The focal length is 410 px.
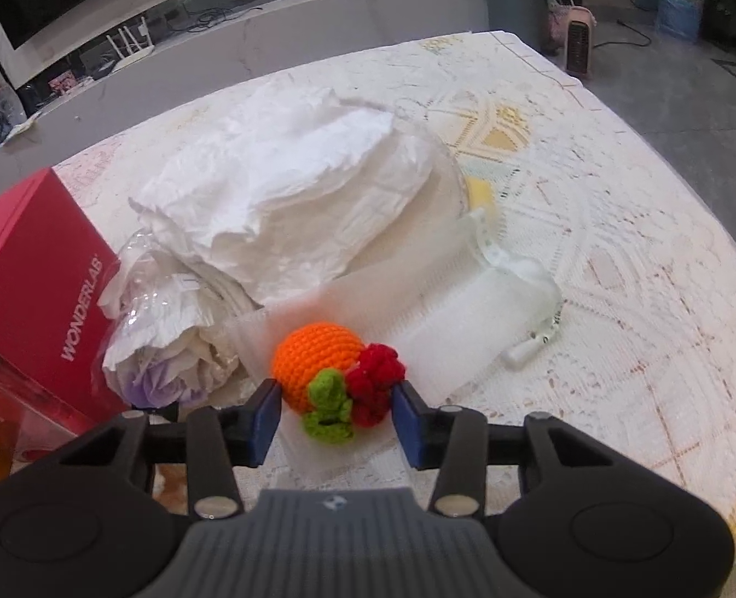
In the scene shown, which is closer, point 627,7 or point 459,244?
point 459,244

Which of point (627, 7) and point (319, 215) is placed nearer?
point (319, 215)

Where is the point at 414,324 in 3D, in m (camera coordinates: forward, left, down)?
(0.193, -0.022, 0.012)

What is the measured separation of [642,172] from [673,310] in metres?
0.119

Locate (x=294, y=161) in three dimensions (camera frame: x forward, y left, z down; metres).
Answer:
(0.170, 0.031, -0.060)

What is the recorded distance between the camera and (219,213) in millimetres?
158

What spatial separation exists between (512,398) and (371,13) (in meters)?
1.521

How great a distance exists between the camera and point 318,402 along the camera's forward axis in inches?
4.56

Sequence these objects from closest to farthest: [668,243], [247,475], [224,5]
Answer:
[247,475] → [668,243] → [224,5]

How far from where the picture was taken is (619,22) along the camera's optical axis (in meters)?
1.442

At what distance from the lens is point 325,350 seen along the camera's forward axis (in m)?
0.125

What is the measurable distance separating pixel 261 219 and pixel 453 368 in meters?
0.103

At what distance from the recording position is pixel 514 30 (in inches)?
45.94

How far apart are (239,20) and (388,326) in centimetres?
150.0

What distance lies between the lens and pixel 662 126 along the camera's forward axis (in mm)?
889

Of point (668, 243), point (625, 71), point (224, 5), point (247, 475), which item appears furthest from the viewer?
point (224, 5)

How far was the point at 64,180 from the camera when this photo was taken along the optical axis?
407 millimetres

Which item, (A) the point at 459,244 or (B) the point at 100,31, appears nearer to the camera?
(A) the point at 459,244

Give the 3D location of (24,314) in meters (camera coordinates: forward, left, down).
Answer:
(0.127, 0.143, 0.008)

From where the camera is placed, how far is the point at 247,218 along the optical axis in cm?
15.6

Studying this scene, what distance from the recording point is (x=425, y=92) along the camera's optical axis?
33.7 cm

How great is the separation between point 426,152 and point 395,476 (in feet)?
0.481

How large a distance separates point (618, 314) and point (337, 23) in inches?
58.72
